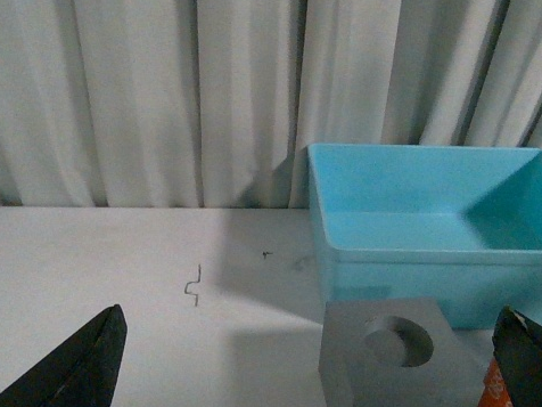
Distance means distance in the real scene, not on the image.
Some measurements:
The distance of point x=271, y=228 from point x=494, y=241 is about 11.4 inches.
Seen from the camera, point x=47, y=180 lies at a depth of 24.0 inches.
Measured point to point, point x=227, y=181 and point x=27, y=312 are 11.3 inches apart.
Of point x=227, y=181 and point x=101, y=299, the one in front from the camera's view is point x=101, y=299.
